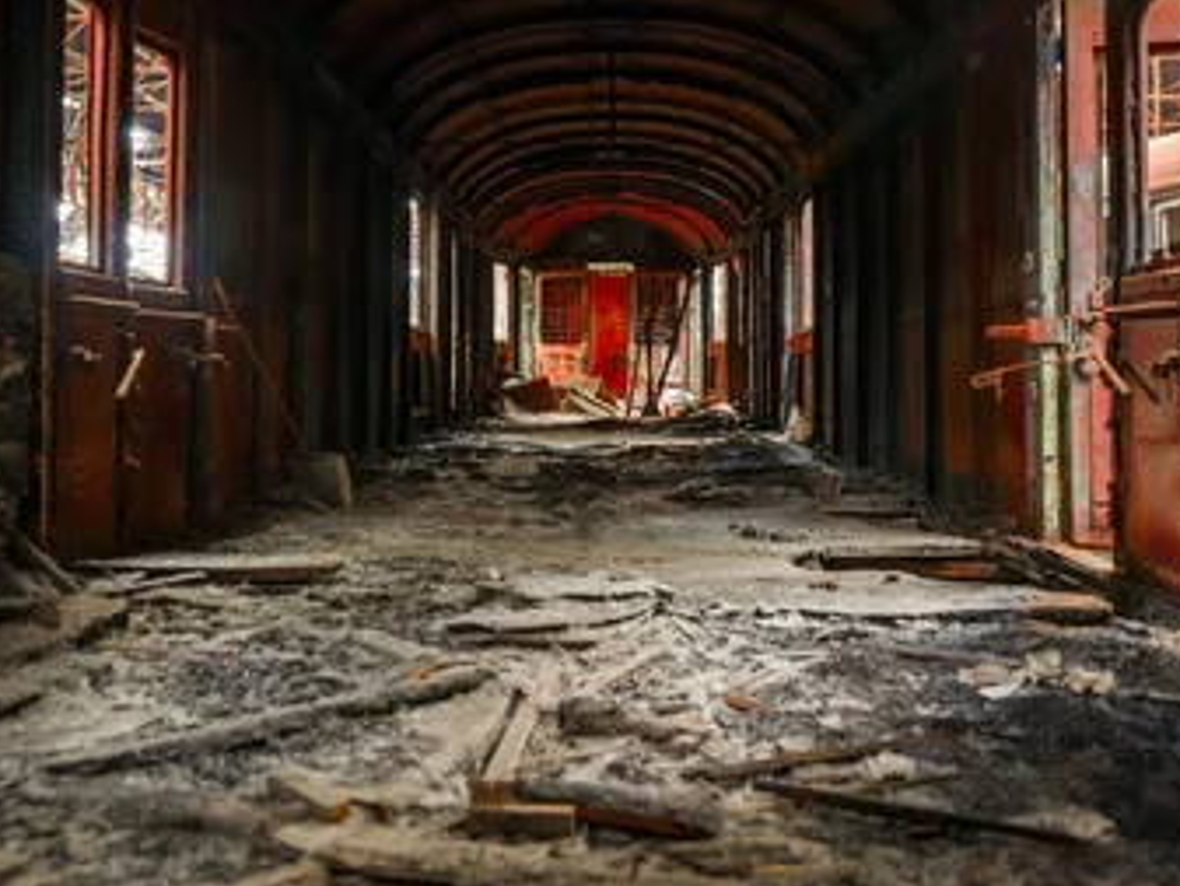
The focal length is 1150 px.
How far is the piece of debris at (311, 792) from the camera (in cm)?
341.2
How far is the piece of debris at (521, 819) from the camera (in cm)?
320.5
